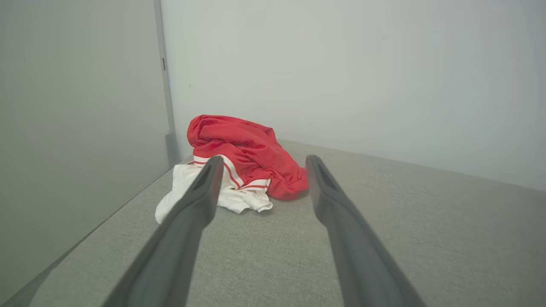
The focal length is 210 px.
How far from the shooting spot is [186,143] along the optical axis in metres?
0.90

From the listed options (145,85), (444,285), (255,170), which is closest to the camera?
(444,285)

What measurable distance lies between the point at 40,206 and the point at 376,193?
742 millimetres

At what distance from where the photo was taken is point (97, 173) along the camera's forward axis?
1.975 ft

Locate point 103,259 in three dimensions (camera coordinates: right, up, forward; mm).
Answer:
(-204, -137, 244)

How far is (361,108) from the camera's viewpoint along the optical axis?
64.0 centimetres

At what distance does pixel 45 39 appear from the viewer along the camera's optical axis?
42.2 cm

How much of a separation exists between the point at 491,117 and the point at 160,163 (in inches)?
44.63

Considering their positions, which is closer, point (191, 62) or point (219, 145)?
point (219, 145)

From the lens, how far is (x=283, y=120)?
73.2 cm

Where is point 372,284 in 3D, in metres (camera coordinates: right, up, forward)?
(0.025, -0.034, 0.050)

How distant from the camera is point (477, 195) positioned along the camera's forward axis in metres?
0.37

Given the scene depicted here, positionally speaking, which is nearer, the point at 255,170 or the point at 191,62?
the point at 255,170

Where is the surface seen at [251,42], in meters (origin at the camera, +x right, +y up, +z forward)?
(-0.062, 0.333, 0.658)

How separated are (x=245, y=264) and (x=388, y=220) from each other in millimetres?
211

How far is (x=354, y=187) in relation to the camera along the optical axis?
0.37 meters

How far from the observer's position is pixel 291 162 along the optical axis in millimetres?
363

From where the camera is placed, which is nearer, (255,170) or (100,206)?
(255,170)

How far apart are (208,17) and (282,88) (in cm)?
33.0

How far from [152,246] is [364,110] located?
67.8 cm

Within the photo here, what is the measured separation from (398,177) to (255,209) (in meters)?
0.30

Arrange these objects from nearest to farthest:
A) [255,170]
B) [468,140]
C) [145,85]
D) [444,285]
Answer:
[444,285]
[255,170]
[468,140]
[145,85]

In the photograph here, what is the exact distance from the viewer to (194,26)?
2.262 ft
